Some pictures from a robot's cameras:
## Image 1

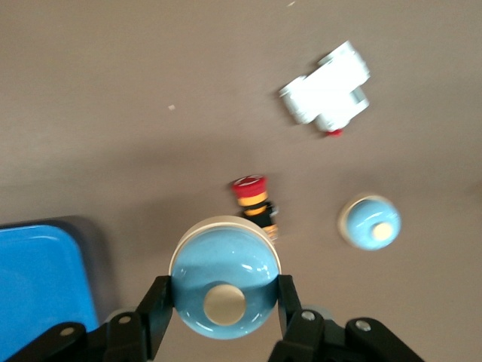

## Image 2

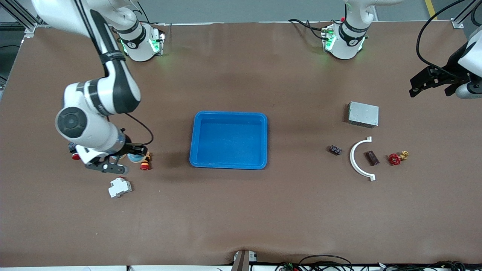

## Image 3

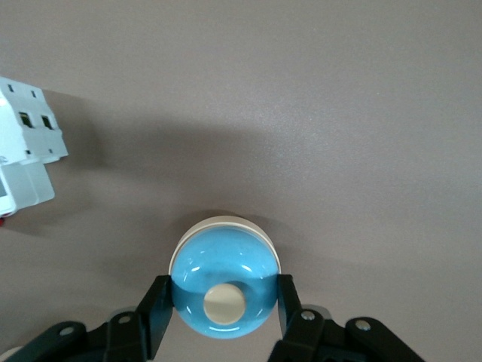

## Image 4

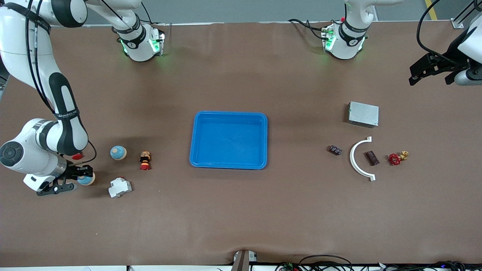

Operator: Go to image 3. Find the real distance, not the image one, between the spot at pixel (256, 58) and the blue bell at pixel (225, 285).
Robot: Best guess: 131 mm.
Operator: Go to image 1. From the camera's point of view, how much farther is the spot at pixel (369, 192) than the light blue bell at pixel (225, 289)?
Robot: Roughly 215 mm.
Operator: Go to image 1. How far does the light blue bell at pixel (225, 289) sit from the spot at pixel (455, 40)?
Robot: 368 mm
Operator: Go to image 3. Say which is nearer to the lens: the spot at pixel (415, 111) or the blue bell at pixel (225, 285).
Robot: It looks like the blue bell at pixel (225, 285) is nearer.
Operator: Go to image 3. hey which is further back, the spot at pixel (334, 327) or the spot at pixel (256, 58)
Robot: The spot at pixel (256, 58), it's more distant.
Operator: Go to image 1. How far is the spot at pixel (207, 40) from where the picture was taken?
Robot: Estimated at 308 mm.
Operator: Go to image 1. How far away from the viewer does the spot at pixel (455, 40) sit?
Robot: Depth: 319 mm.
